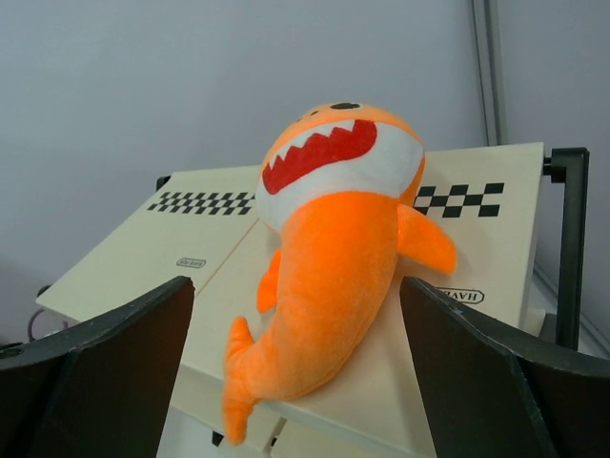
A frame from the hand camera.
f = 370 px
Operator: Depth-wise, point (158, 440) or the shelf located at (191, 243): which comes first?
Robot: point (158, 440)
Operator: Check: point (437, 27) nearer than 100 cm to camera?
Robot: Yes
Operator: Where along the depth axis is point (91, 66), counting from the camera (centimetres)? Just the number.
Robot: 57.5
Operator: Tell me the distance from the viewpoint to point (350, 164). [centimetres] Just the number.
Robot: 20.6
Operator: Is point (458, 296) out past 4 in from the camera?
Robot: Yes
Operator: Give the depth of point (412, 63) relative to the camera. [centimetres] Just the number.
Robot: 62.5
